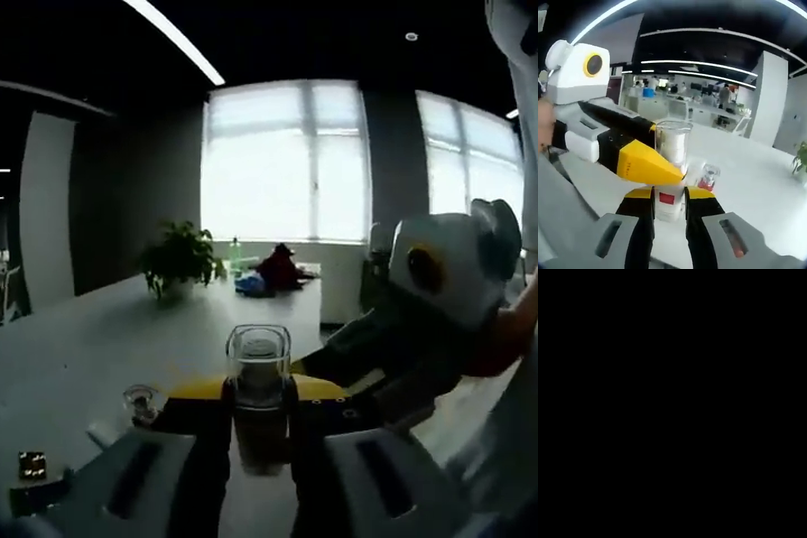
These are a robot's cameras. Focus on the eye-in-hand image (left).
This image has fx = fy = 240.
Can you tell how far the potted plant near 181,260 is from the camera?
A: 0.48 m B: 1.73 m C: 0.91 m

C

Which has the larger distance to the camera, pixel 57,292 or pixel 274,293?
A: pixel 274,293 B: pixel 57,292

B

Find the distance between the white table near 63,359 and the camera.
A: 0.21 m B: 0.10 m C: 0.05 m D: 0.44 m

D

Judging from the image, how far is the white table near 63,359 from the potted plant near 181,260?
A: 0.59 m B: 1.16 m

A

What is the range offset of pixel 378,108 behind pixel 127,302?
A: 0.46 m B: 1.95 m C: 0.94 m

C

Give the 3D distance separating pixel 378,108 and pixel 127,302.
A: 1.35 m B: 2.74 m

B

